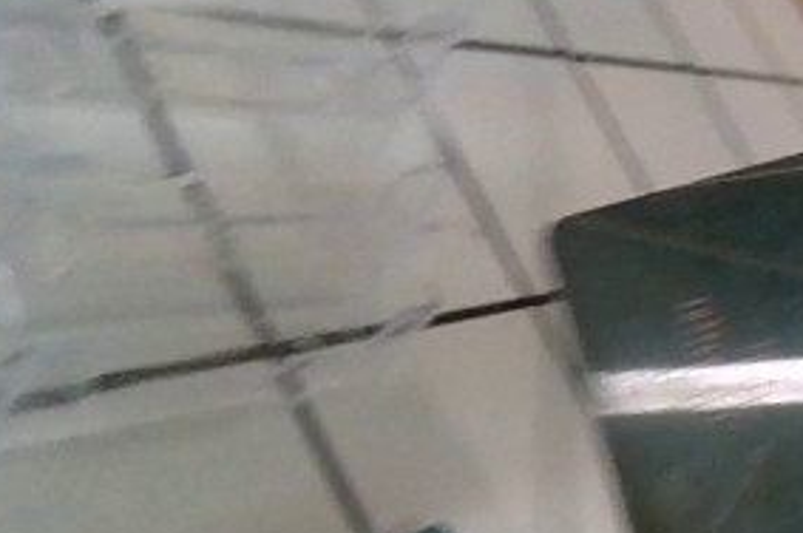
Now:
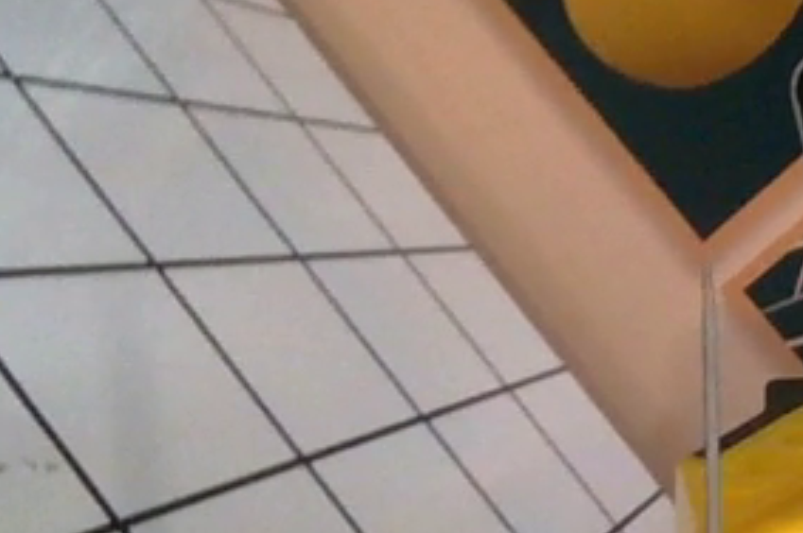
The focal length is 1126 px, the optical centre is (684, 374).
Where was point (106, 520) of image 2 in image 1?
[516, 295]
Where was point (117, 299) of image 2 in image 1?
[534, 84]
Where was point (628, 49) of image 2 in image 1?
out of view
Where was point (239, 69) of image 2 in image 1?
out of view
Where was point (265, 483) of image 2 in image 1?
hidden
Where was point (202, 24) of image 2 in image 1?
out of view
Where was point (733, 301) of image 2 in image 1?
out of view
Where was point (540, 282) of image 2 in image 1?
out of view
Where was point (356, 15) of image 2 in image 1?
out of view
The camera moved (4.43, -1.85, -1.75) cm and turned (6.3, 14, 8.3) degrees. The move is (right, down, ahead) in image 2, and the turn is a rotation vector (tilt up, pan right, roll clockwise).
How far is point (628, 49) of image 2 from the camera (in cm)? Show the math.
In image 1: out of view, so can't triangulate
Depth by eye ≈ 74.8 cm
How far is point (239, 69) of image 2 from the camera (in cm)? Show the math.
In image 1: out of view, so can't triangulate
Depth by eye ≈ 63.2 cm
